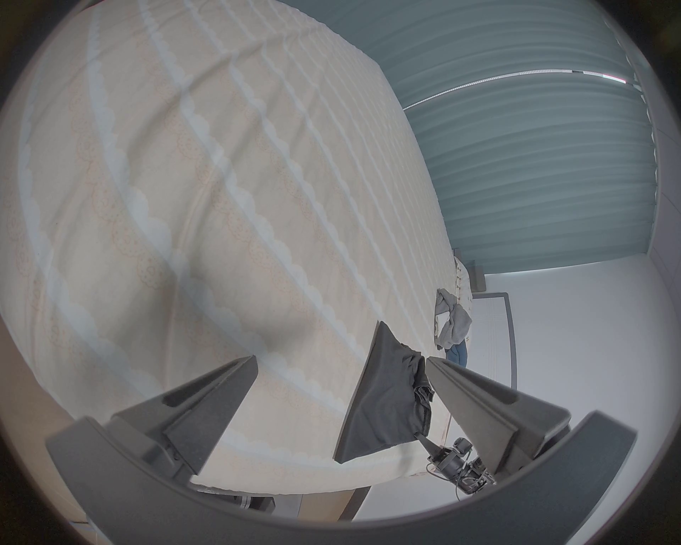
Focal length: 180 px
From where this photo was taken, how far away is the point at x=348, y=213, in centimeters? Around 25.3 centimeters.
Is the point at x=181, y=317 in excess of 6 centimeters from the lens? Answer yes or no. yes
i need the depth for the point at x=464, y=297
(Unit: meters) 1.105 meters from the camera.
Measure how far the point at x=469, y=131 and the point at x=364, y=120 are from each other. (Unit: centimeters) About 119.8 centimeters.
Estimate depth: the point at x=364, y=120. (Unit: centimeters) The camera is 34.5 centimeters from the point at x=364, y=120.
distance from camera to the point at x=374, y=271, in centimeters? The camera is 29.2 centimeters from the point at x=374, y=271.
